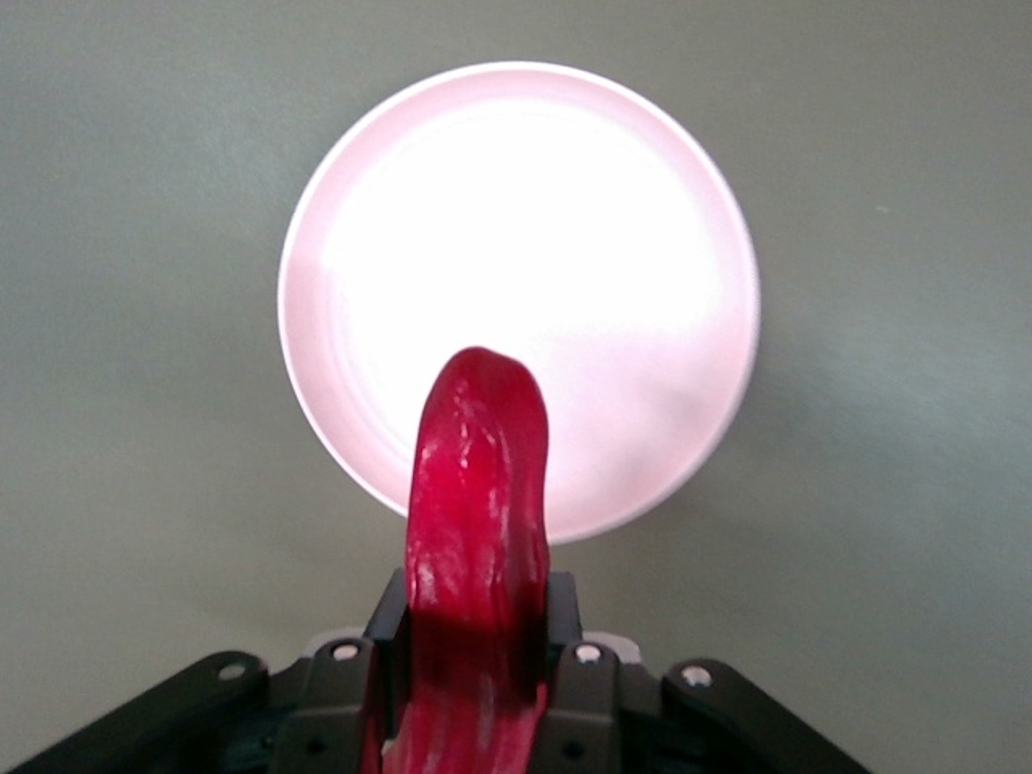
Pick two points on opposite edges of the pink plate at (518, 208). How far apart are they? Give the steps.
Actual span ≈ 19.8 cm
Edges: (284, 249), (755, 344)
Span in pixels = √((755 − 284)² + (344 − 249)²) = 480 px
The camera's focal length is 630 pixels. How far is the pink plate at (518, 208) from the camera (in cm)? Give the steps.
Distance = focal length × actual span / span in pixels = 630 × 19.8 / 480 = 26.0 cm
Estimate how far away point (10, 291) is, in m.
0.291
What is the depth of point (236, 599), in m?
0.314
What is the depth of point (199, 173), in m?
0.279
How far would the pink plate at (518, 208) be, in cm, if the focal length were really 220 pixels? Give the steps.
Distance = focal length × actual span / span in pixels = 220 × 19.8 / 480 = 9.1 cm
